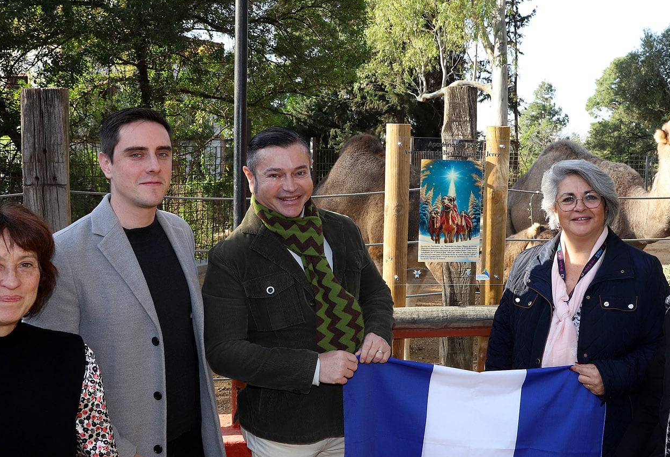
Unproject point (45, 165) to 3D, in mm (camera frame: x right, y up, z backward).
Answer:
(-1407, 305, -3562)

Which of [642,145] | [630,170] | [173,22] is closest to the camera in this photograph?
[630,170]

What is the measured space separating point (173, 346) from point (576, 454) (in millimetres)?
1642

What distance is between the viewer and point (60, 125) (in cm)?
352

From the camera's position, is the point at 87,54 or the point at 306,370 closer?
the point at 306,370

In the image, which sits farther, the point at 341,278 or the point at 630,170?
the point at 630,170

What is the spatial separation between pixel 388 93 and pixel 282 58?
13.2 metres

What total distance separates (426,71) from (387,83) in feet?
5.66

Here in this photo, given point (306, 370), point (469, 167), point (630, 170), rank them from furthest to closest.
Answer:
1. point (630, 170)
2. point (469, 167)
3. point (306, 370)

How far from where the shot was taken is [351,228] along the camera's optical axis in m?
2.90

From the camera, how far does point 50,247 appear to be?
2.07m

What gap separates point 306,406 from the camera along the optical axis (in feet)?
8.75

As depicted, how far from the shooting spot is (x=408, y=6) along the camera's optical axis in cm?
2693

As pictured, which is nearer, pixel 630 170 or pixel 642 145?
pixel 630 170

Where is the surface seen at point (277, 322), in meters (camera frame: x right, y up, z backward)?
(-0.21, -0.35, -2.62)

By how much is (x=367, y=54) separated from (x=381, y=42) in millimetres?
11225

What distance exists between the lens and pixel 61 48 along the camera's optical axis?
13.6m

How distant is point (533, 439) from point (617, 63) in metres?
33.6

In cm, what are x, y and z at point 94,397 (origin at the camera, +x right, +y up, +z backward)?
(-69, -48, -206)

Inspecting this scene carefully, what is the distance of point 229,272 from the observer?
262cm

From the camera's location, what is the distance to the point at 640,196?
27.9 feet

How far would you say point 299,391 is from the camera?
2.65 meters

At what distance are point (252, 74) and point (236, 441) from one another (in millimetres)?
13290
